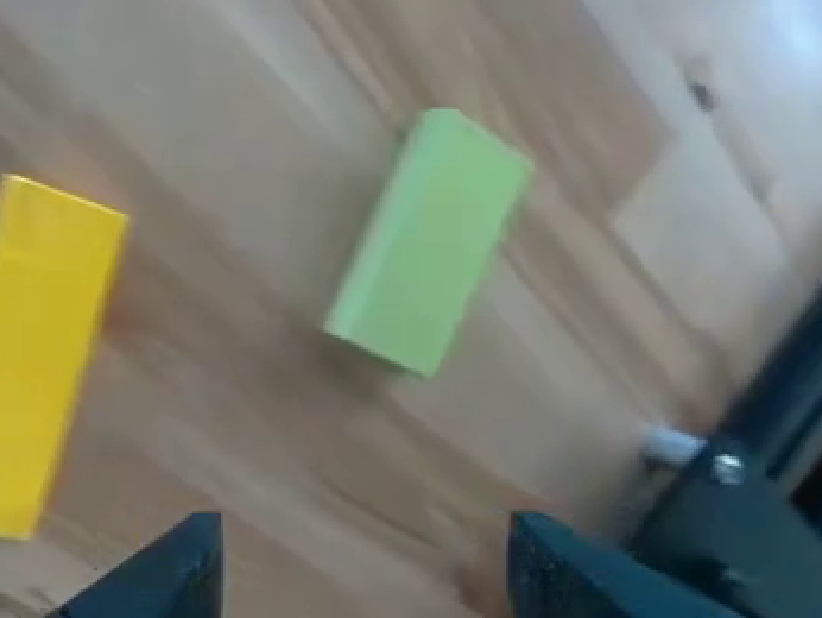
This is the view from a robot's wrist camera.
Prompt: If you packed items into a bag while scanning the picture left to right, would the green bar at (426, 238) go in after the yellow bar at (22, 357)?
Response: yes

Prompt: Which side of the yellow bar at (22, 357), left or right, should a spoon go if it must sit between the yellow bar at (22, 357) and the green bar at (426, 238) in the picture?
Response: right

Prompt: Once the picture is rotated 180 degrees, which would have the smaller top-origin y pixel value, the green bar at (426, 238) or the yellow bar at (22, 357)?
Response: the yellow bar

